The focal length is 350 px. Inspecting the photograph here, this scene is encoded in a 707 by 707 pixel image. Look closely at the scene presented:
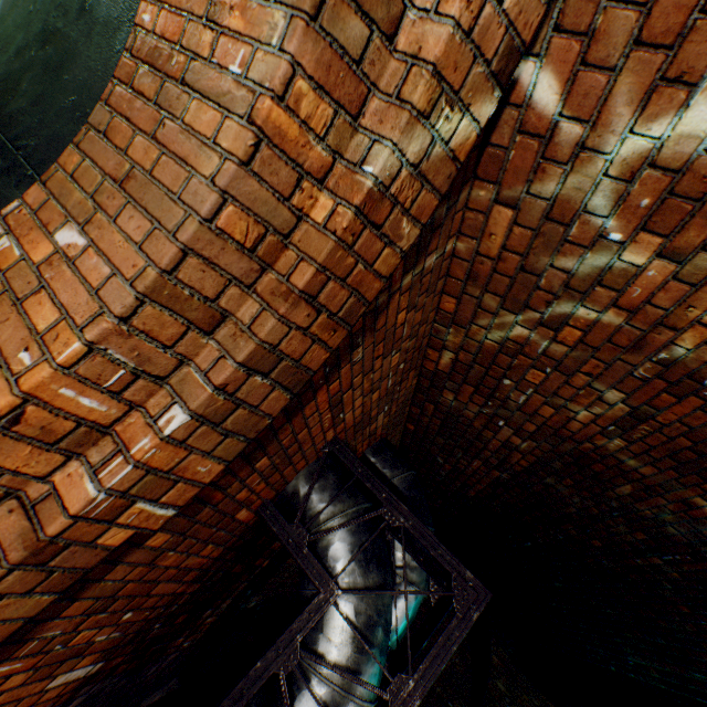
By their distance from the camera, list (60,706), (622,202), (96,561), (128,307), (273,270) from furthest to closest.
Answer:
(60,706), (622,202), (96,561), (273,270), (128,307)

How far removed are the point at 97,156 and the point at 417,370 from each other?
255 cm

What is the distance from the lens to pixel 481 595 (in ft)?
6.66

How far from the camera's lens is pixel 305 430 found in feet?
6.87

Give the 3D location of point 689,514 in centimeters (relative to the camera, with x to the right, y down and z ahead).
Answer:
(222, 106, 233)

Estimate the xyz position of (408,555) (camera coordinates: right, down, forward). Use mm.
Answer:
(479, 1764, 3094)

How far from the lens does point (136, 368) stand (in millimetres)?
980

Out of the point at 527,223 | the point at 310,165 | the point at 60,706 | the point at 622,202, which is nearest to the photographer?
the point at 310,165

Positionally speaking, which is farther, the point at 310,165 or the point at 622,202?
the point at 622,202

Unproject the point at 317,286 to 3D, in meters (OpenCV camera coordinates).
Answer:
(-0.11, -0.21, 1.11)

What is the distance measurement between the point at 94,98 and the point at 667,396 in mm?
4072

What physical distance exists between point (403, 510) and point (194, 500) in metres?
1.28

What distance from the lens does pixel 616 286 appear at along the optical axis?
1.65 metres

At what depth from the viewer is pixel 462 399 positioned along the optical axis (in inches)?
123

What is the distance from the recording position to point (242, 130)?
0.84m

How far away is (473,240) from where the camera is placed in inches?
74.7

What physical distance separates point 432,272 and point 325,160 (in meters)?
1.15

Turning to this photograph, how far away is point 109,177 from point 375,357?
1526 mm

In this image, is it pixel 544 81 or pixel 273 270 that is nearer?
pixel 273 270

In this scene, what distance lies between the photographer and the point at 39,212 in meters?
1.09

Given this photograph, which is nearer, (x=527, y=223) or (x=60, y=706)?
(x=527, y=223)

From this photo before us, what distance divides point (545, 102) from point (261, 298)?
1.27 meters

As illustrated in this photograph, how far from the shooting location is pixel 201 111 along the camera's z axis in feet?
3.00
